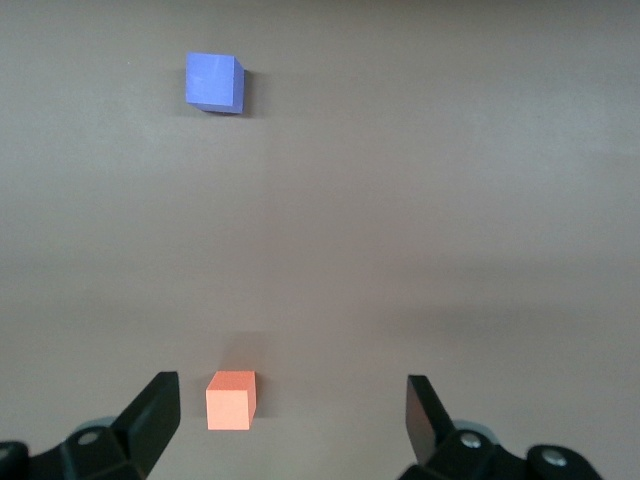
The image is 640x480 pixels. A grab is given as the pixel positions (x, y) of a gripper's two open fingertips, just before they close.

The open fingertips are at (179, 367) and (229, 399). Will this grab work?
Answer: No

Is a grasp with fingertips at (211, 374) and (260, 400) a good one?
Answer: Yes

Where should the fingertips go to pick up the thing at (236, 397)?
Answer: [[205, 384], [255, 416]]

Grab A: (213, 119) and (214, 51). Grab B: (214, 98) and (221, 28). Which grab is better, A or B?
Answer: A

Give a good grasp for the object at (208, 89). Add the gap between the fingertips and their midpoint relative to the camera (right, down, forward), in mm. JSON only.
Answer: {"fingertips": [[215, 120], [220, 50]], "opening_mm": 90, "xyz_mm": [-139, -207, 511]}

